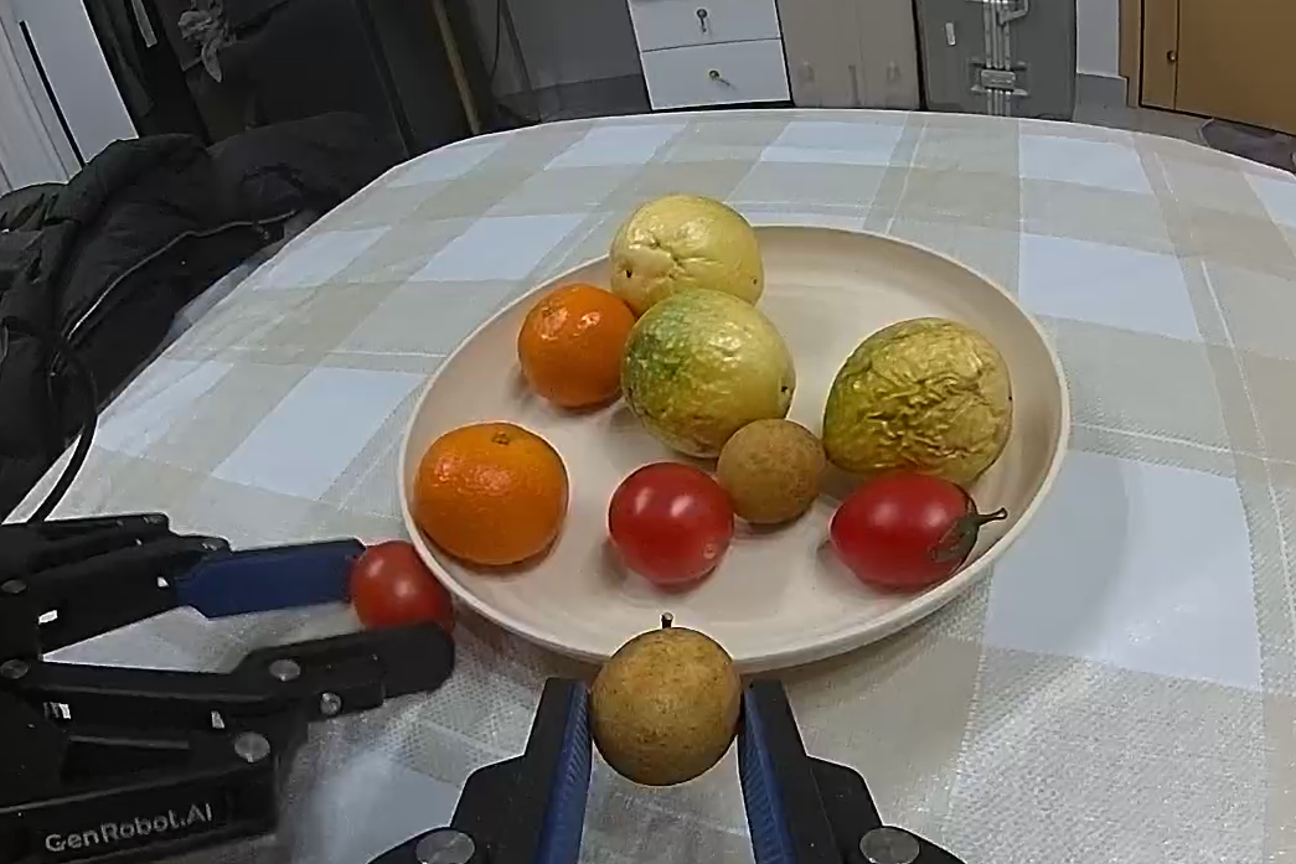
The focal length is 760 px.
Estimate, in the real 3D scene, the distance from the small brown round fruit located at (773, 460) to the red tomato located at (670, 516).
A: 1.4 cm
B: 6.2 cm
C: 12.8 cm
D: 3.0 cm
D: 3.0 cm
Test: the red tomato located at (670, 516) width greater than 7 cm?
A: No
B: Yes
A: No
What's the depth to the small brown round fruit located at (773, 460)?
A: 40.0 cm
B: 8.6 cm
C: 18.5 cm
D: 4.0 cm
C: 18.5 cm
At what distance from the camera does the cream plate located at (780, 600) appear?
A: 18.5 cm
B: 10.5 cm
A: 18.5 cm
